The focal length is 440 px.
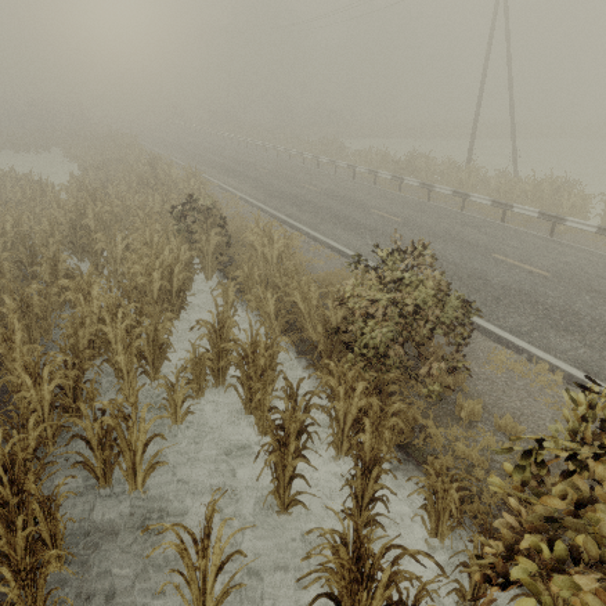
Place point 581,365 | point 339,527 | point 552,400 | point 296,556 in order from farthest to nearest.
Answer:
point 581,365, point 552,400, point 339,527, point 296,556

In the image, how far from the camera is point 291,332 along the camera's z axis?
9771 mm

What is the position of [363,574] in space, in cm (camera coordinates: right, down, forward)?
(53, 249, 450)

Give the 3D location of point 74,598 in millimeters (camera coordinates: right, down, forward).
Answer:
(-2556, 3229, 5112)

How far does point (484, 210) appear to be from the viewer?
778 inches

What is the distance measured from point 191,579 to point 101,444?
232 centimetres

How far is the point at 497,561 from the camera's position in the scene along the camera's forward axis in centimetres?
357

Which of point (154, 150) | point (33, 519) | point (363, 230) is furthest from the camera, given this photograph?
point (154, 150)

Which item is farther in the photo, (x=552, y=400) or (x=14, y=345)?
(x=552, y=400)

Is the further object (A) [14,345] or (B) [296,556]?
(A) [14,345]

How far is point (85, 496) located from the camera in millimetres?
6252

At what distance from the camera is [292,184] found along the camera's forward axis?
22719 millimetres

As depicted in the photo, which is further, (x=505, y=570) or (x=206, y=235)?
(x=206, y=235)

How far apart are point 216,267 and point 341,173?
1744 centimetres

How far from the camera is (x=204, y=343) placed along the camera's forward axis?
9.86 m

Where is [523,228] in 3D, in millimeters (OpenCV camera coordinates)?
(8354, -2939, 17388)

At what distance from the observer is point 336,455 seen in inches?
283

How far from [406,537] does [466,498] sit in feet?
3.15
